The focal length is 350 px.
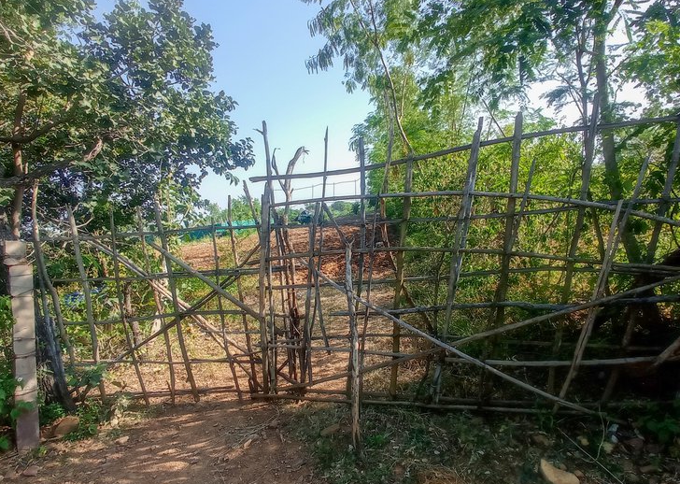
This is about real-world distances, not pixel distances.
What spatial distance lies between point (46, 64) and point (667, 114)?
555 centimetres

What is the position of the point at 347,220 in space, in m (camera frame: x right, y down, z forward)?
(0.08, -0.25, 3.98)

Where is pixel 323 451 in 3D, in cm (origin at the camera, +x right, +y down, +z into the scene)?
(-13, 173, 291)

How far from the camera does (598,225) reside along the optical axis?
276 centimetres

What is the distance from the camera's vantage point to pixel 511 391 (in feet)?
10.5

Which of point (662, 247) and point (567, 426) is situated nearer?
point (567, 426)

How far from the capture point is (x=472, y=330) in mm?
3841

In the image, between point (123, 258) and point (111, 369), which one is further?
point (111, 369)

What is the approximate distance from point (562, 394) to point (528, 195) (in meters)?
1.62

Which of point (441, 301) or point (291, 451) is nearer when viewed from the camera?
point (291, 451)

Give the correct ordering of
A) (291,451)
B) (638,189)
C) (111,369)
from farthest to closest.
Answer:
1. (111,369)
2. (291,451)
3. (638,189)

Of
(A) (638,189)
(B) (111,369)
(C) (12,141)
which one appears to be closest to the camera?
(A) (638,189)

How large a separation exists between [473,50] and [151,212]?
15.6 feet

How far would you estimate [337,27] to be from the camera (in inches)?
361

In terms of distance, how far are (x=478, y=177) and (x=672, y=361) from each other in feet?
10.2

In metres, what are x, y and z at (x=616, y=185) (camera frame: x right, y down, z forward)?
(2.28, -0.47, 2.86)

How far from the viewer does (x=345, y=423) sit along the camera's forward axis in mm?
3234

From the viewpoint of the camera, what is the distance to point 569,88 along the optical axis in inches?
159

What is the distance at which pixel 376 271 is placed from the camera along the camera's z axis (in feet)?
25.9

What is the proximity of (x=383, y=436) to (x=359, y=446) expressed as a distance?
0.28 m

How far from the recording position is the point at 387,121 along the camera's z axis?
12426 mm

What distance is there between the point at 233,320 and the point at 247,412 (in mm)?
2861

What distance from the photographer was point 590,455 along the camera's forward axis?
2563 millimetres
